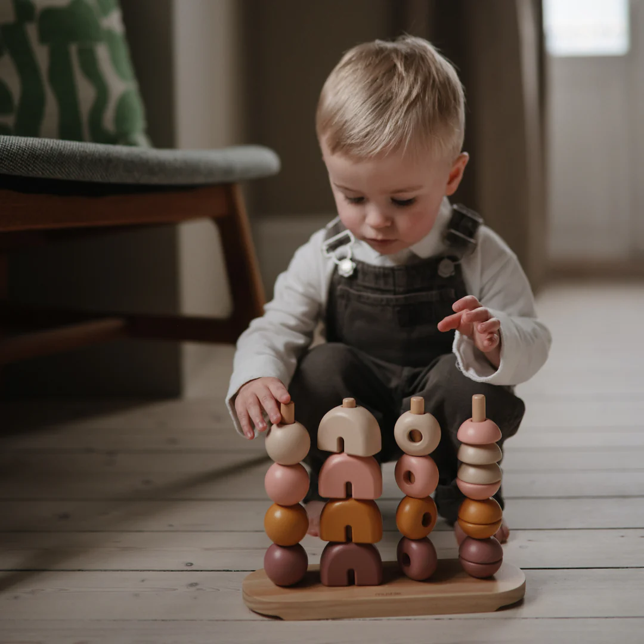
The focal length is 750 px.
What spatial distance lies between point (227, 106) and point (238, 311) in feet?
3.14

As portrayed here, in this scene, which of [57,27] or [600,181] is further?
[600,181]

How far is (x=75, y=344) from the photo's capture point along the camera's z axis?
110 cm

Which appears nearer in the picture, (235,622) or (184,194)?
(235,622)

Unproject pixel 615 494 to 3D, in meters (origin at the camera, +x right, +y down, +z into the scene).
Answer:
(0.34, 0.20, 0.88)

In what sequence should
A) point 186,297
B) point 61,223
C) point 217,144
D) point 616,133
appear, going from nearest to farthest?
point 61,223, point 186,297, point 217,144, point 616,133

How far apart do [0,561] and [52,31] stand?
0.70 m

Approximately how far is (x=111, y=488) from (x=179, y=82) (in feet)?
2.57

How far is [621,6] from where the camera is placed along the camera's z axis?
10.5ft

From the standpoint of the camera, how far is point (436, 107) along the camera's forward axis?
0.70 meters

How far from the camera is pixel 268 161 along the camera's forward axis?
115 centimetres

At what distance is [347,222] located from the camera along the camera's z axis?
72 centimetres

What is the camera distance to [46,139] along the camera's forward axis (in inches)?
29.2

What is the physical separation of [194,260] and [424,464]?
3.24ft

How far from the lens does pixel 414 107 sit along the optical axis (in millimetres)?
690

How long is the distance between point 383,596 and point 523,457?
18.4 inches

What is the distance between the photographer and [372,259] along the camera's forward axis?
2.67ft

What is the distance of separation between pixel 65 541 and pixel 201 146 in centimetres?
100

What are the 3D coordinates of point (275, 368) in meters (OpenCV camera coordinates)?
(-0.05, 0.05, 0.74)

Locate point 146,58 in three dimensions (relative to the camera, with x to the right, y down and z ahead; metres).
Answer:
(-0.31, -0.47, 1.33)

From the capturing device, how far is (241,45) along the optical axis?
2107mm

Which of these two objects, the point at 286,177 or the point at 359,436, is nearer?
the point at 359,436

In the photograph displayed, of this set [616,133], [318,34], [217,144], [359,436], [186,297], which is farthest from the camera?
[616,133]
